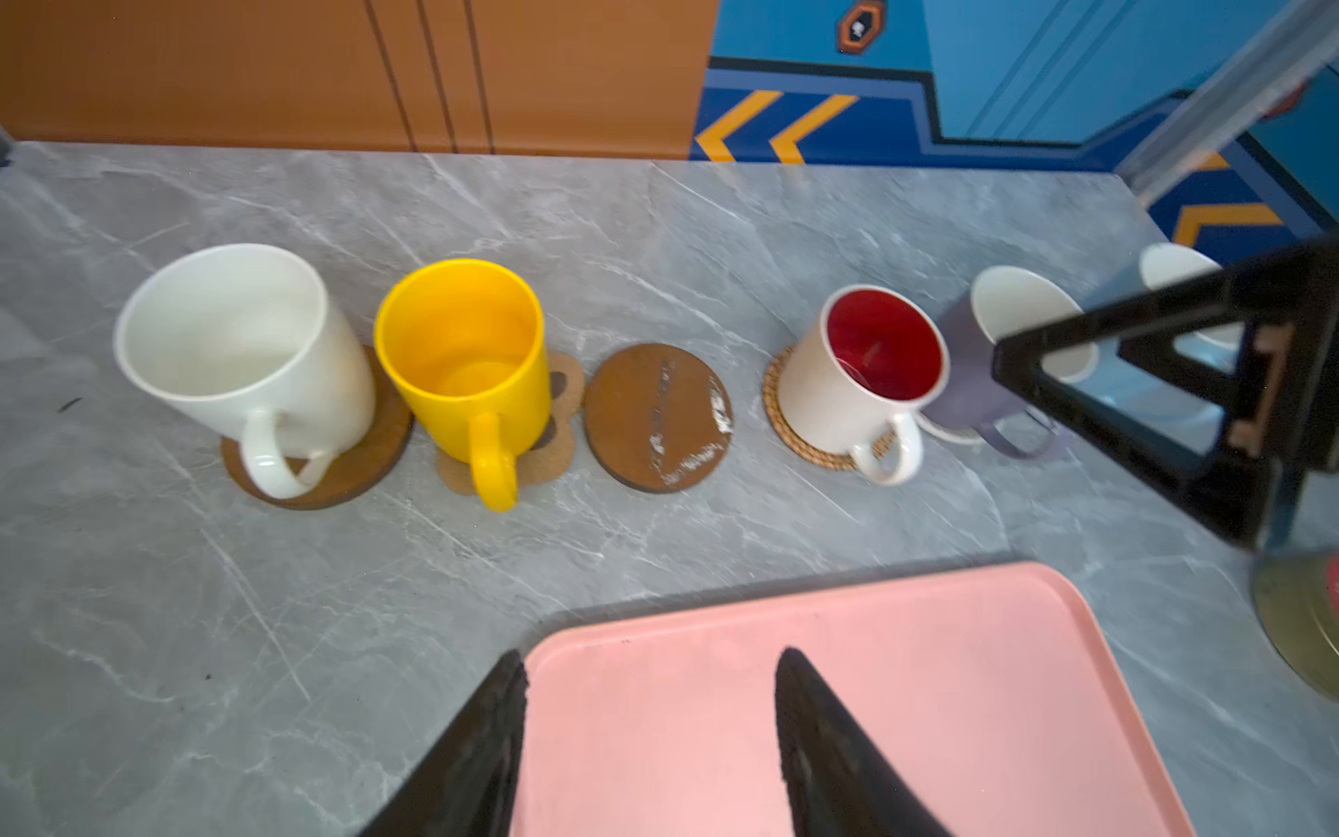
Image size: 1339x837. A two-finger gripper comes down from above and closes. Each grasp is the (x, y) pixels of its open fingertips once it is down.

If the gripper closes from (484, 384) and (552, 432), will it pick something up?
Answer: Yes

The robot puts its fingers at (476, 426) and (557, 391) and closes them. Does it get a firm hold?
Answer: No

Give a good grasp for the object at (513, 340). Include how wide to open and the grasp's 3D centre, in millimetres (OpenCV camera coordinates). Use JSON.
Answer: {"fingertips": [[416, 428], [547, 323]], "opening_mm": 90, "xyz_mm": [-92, -20, 261]}

